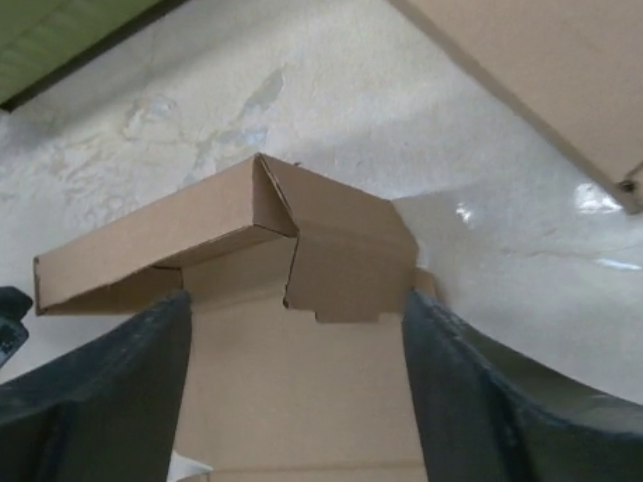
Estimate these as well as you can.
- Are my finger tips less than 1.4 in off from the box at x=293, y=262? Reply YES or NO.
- YES
